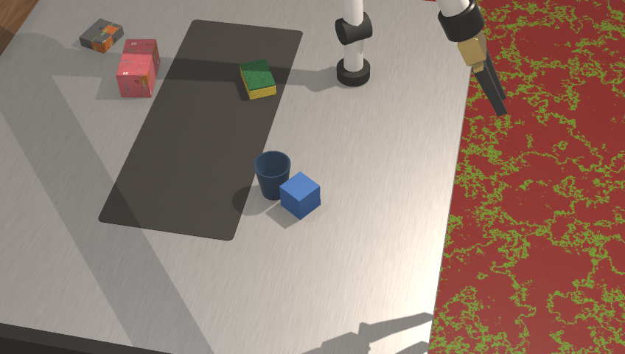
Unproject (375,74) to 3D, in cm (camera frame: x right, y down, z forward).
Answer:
(14.8, -23.9, 212.5)

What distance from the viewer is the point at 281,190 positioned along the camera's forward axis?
1817mm

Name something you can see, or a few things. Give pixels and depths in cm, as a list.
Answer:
- block [300,195]: 179.5 cm
- box [138,68]: 205.7 cm

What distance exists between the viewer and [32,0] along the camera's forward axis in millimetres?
2323

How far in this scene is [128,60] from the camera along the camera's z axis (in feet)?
6.82

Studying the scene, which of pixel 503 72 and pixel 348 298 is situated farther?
pixel 503 72

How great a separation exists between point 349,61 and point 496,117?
1.01m

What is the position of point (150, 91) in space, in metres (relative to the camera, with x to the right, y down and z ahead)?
(-0.372, -0.197, 2.082)

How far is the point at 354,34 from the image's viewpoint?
6.536ft

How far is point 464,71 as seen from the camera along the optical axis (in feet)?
6.97

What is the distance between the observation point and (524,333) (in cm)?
237.4

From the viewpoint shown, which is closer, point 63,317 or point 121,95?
point 63,317

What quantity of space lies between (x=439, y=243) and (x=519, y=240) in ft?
2.89

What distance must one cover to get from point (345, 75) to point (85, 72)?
0.62 meters

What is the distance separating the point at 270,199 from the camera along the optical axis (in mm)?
1865

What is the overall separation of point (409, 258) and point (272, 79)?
1.865 feet

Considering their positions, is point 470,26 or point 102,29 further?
point 102,29

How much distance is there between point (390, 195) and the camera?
6.127 feet
